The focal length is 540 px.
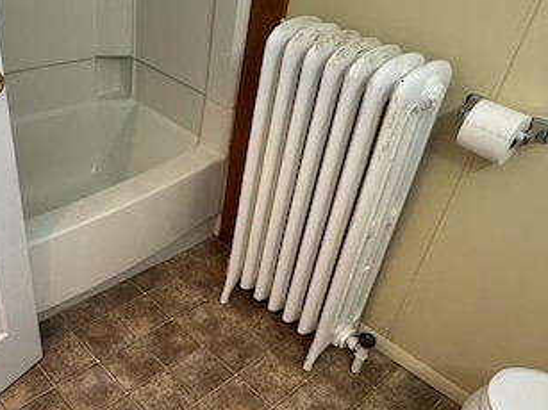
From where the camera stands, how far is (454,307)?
151 cm

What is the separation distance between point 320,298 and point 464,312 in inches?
14.4

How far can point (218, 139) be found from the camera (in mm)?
1796

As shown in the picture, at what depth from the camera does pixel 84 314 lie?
5.37 feet

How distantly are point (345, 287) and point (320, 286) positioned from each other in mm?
66

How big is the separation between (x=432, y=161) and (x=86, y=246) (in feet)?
3.10

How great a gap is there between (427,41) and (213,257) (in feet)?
3.33

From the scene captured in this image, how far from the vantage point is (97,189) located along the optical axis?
2084 millimetres

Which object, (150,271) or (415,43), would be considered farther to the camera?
(150,271)

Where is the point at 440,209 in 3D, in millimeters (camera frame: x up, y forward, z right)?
(-16, 1438, 397)

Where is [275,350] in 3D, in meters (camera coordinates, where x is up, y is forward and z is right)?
(-0.45, 1.66, 0.00)

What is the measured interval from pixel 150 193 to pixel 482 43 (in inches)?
36.4

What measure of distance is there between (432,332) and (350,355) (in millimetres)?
257

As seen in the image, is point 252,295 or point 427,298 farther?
point 252,295

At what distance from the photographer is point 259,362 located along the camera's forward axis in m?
1.61

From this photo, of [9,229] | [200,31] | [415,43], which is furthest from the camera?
[200,31]

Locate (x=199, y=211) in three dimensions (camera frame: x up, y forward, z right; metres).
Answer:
(-0.02, 1.86, -0.26)

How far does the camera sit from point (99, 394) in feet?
4.60

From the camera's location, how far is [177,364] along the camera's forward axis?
60.7 inches

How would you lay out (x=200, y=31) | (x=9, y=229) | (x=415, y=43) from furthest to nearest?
(x=200, y=31)
(x=415, y=43)
(x=9, y=229)

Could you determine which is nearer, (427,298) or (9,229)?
(9,229)

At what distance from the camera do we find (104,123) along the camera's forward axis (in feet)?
6.70

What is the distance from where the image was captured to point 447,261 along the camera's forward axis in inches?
58.1
